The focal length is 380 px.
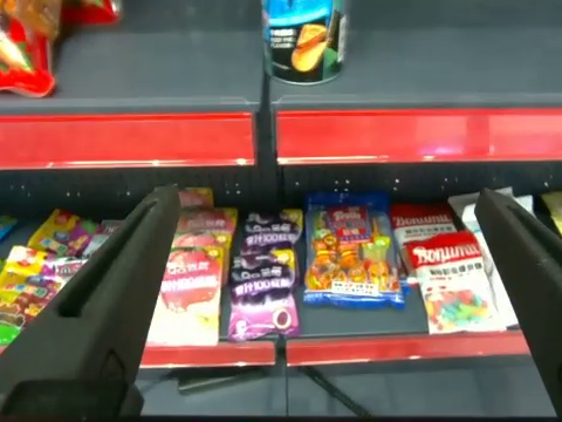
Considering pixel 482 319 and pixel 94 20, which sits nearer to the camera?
pixel 94 20

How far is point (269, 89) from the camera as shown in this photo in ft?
1.046

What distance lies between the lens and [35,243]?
724mm

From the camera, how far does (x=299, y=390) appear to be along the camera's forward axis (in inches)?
34.71

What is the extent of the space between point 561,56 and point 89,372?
42.6 cm

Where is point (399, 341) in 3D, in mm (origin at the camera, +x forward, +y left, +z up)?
(584, -187, -205)

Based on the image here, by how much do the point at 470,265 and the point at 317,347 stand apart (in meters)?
0.285

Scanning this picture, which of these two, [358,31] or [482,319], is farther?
[482,319]

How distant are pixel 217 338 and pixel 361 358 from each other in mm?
228

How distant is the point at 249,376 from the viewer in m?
0.899

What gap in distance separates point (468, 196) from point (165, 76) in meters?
0.621

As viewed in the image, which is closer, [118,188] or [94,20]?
[94,20]

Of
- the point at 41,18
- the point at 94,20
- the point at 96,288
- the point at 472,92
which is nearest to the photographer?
the point at 96,288

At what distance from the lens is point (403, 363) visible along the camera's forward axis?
92.0cm

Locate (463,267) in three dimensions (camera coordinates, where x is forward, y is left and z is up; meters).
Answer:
(0.614, -0.303, -0.094)

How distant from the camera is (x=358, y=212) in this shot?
2.300ft

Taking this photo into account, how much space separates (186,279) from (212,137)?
0.391 meters

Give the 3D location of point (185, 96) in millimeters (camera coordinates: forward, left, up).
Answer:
(297, 72, 87)

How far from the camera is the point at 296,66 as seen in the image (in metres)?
0.300

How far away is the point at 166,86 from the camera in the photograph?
1.026 feet

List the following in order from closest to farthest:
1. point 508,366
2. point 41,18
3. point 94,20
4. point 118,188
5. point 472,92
point 472,92 → point 41,18 → point 94,20 → point 118,188 → point 508,366

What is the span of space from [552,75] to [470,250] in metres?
0.379

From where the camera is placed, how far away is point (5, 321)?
63.4cm
